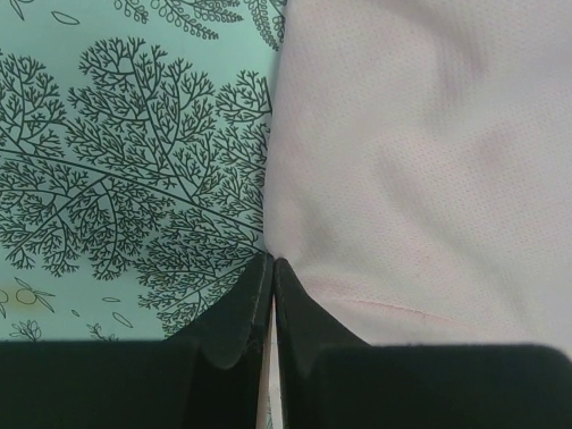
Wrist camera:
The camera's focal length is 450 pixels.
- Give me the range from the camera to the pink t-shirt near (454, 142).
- roughly 13.9 centimetres
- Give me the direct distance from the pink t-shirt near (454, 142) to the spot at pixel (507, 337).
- roughly 9.4 centimetres
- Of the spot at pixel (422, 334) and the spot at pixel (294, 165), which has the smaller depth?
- the spot at pixel (294, 165)
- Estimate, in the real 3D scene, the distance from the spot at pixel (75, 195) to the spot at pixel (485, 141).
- roughly 12.8 centimetres
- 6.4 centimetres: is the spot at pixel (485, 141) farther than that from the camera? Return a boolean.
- true
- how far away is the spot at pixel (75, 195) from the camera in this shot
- roughly 13.4 centimetres
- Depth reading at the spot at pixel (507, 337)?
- roughly 18.4 centimetres
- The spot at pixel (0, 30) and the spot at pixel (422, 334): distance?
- roughly 17.2 centimetres
